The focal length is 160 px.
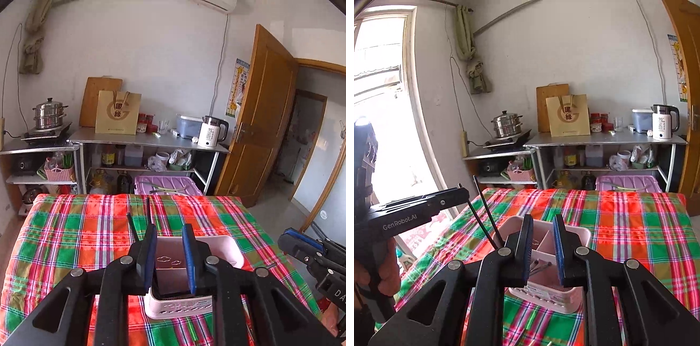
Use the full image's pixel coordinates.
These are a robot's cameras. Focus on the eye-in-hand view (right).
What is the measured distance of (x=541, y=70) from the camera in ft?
4.334

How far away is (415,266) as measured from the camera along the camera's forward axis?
353 mm

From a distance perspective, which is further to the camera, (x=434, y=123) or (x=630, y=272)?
(x=434, y=123)

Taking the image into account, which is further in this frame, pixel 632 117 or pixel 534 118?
pixel 534 118

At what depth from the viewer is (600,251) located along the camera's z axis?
31.0 centimetres

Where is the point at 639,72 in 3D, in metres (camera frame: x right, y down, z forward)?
(0.937, -0.892, 0.963)

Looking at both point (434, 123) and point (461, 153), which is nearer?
point (434, 123)

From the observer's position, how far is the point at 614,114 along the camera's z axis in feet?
4.046

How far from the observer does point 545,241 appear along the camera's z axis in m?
0.247

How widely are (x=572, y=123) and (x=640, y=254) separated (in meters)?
1.082

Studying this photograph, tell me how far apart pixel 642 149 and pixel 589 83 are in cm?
72.9

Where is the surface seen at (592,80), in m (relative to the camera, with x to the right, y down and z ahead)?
(0.556, -0.814, 1.188)

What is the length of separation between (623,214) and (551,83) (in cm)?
134.1

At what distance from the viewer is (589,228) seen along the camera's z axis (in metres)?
0.388

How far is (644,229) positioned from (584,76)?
4.404ft

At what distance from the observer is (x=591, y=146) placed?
1.323m

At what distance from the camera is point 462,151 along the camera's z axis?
1461 millimetres
